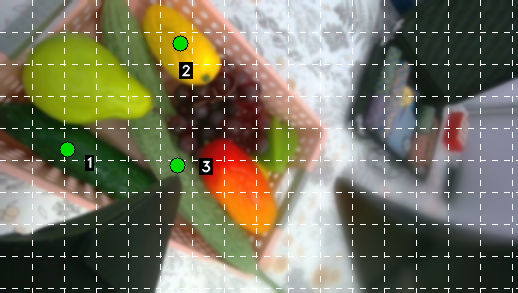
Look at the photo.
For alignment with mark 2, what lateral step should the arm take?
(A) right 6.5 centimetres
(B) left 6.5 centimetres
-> B
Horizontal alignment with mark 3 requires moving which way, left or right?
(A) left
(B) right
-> A
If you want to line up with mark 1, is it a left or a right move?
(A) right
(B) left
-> B
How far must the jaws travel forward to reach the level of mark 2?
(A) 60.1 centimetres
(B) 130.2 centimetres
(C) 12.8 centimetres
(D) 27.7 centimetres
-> C
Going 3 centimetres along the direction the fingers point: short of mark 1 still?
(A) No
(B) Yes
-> B
